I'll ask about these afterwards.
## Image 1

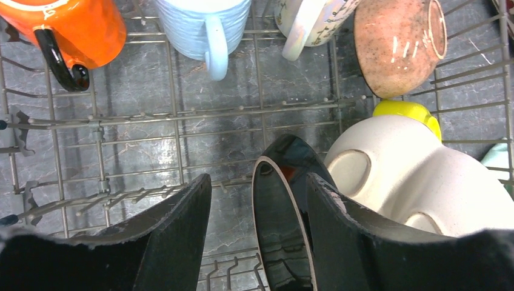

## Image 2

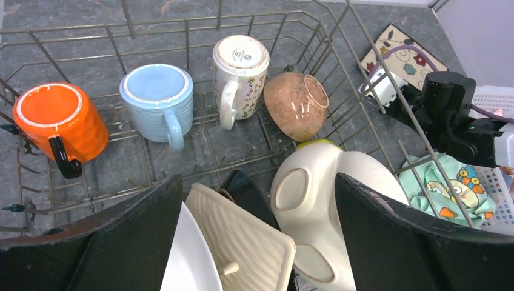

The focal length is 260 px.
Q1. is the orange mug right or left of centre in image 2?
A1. Left.

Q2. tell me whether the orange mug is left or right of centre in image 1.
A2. Left.

